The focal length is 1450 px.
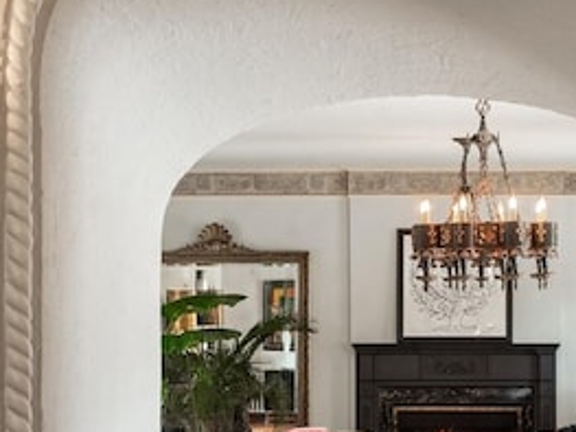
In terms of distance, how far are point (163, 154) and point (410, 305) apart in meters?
7.73

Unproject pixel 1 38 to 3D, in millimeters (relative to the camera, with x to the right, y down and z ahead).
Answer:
(-584, -362, 3063)

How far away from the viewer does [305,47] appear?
12.8 ft

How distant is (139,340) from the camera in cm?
410

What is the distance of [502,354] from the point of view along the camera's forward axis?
11699 mm

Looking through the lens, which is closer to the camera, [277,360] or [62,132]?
[62,132]

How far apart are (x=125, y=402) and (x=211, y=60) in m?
0.93

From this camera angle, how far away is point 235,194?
477 inches

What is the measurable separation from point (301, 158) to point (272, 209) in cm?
69

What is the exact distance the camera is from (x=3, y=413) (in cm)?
304

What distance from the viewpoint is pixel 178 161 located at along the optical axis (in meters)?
4.43

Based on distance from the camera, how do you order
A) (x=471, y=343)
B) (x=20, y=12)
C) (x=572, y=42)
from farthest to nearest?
(x=471, y=343) → (x=572, y=42) → (x=20, y=12)

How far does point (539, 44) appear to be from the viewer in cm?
382

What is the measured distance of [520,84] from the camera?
423 centimetres

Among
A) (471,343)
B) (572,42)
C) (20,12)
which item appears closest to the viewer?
(20,12)

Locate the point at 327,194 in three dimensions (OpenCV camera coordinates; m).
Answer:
(0.33, -0.18, 12.08)

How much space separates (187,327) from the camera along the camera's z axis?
12.0 m

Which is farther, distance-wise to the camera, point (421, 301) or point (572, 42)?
point (421, 301)

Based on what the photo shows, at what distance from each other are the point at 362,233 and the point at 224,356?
153 cm

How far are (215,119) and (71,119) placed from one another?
98 cm

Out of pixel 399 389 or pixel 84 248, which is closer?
pixel 84 248

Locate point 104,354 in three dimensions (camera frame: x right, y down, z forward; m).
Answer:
(-0.46, 0.35, 3.68)

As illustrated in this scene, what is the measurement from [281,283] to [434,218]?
54.7 inches
